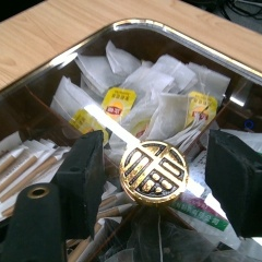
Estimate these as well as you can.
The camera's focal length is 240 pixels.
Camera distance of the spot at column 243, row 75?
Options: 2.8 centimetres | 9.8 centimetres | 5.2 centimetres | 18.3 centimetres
18.3 centimetres
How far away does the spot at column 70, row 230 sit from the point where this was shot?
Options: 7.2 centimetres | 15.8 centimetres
7.2 centimetres
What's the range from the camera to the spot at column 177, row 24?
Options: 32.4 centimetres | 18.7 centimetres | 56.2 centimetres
32.4 centimetres
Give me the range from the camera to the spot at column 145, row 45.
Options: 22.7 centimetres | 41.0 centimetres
22.7 centimetres
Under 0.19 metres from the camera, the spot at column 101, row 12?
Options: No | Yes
No
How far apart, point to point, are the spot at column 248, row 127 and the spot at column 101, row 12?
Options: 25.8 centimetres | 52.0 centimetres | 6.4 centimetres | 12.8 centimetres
25.8 centimetres
